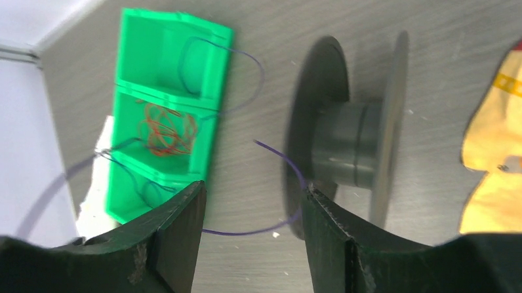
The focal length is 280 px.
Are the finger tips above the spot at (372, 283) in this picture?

Yes.

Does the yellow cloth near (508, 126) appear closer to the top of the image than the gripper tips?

Yes.

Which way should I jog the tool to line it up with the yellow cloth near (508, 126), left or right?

Right.

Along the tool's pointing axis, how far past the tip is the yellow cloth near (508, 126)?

11.5 cm.

